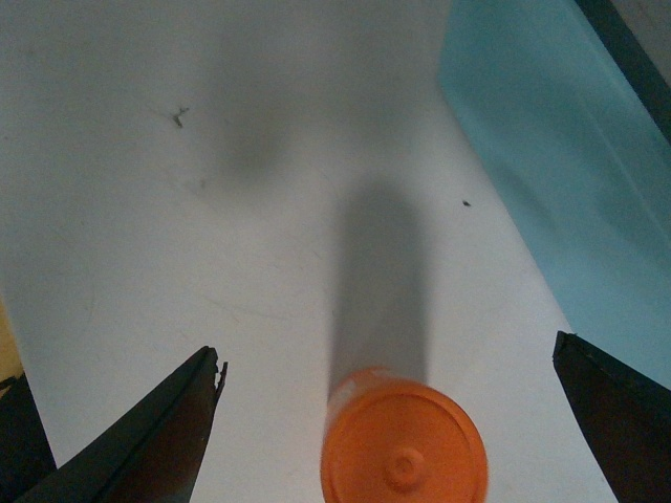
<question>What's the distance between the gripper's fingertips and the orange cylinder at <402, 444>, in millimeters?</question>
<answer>28</answer>
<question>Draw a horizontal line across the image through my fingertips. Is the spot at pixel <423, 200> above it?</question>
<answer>yes</answer>
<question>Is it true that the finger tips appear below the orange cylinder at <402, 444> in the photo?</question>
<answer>no</answer>
